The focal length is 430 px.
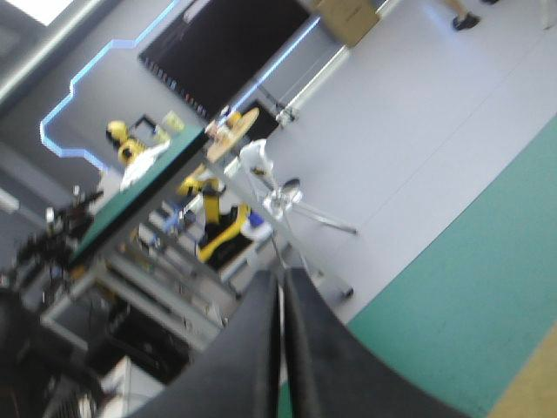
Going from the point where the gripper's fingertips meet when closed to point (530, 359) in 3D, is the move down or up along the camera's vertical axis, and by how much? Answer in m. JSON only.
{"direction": "down", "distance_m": 0.142}

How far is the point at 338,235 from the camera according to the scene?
8.096 feet

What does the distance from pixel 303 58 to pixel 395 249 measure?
4.031 m

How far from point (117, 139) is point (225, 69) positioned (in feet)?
7.676

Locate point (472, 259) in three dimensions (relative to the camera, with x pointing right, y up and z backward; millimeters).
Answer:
(264, -97, -581)

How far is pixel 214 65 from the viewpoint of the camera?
542.7 centimetres

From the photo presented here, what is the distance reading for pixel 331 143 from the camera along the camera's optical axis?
12.083 feet

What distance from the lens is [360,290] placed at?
197.3 centimetres

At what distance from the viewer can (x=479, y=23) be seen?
10.332 ft

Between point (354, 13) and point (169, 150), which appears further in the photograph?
point (354, 13)

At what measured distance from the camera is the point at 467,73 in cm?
274.0

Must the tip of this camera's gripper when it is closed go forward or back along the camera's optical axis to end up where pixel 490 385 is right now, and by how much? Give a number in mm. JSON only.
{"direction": "forward", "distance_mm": 329}

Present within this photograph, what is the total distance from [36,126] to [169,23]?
2030 mm

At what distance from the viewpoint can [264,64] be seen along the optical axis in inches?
216.35

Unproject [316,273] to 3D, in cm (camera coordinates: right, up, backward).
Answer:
(20.8, -43.2, -217.2)

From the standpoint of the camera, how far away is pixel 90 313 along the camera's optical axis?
231.4 centimetres

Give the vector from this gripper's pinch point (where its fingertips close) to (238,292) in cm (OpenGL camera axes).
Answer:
(-23.9, -63.9, -263.6)

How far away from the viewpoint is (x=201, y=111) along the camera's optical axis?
548.5cm

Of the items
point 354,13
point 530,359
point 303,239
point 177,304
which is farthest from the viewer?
point 354,13

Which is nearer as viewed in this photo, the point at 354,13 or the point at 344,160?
the point at 344,160

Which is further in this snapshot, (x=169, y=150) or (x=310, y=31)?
(x=310, y=31)

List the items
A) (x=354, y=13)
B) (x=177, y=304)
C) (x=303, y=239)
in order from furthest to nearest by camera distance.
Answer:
(x=354, y=13) > (x=303, y=239) > (x=177, y=304)

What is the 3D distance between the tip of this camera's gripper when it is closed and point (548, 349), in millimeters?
434

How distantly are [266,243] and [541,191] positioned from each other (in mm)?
2374

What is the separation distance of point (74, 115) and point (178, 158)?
13.507 feet

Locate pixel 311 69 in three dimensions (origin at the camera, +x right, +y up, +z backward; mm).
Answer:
(464, 1530, -5569)

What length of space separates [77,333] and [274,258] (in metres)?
1.177
